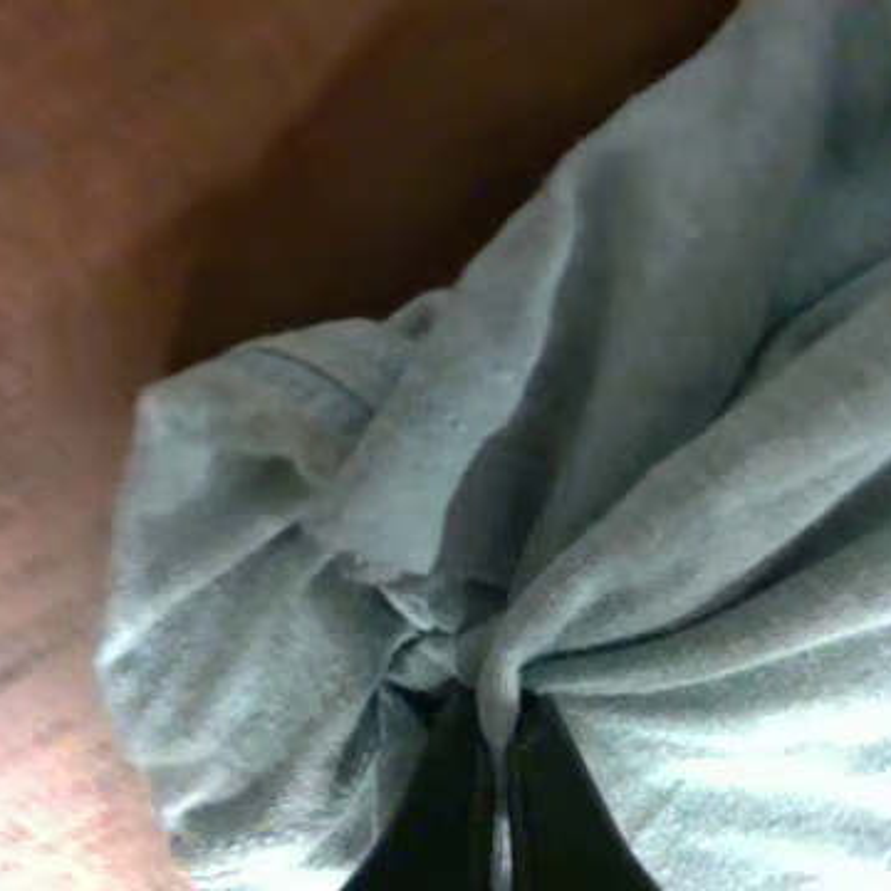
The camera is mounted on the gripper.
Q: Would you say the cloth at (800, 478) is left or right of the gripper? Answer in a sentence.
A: In the photo, the cloth at (800, 478) is found to the right of the gripper.
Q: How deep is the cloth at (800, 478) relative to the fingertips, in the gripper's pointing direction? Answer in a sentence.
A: The along-axis distance from the fingertips to the cloth at (800, 478) works out to 0.6 in.
